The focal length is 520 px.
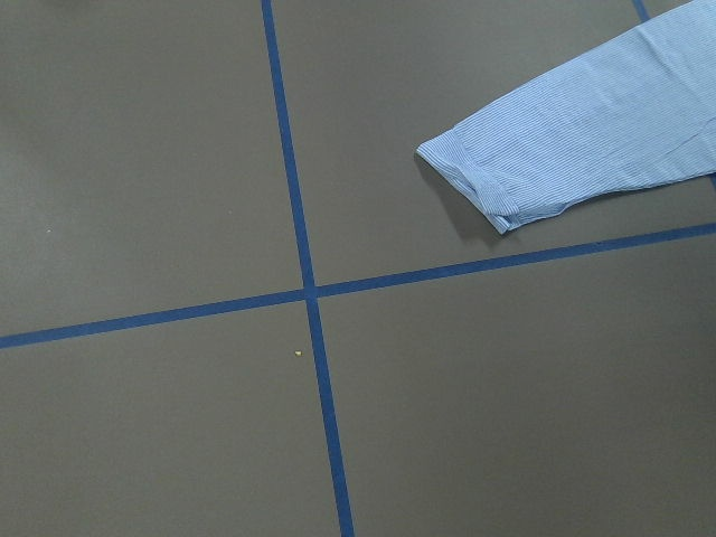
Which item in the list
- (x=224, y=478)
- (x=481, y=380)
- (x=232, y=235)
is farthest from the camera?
(x=232, y=235)

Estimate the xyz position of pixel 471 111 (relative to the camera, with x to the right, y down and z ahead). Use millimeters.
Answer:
(111, -157, 511)

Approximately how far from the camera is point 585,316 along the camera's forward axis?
452 mm

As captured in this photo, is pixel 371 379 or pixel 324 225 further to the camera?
pixel 324 225

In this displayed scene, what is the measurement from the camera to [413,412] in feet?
1.38

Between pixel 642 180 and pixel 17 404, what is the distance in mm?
579

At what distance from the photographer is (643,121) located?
516 millimetres

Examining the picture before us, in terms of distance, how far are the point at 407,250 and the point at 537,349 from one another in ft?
0.46

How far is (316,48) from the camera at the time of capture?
52.7 centimetres

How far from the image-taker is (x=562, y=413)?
426 millimetres

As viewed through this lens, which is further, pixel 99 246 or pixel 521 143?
pixel 521 143

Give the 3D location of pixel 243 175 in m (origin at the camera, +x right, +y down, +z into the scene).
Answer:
(-0.106, -0.089, 0.480)

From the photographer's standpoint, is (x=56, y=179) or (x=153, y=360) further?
(x=56, y=179)

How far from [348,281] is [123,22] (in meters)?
0.36

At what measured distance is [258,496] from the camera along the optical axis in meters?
0.40

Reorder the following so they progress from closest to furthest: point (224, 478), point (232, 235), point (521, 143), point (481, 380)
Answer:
1. point (224, 478)
2. point (481, 380)
3. point (232, 235)
4. point (521, 143)

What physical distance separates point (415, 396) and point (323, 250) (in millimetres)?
148

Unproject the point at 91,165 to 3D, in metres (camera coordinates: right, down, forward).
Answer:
(-0.246, -0.098, 0.478)

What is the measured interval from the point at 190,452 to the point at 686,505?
39.2 centimetres

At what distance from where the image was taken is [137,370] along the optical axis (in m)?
0.42

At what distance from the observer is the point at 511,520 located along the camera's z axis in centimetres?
40.0

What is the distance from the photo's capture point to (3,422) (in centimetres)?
40.7
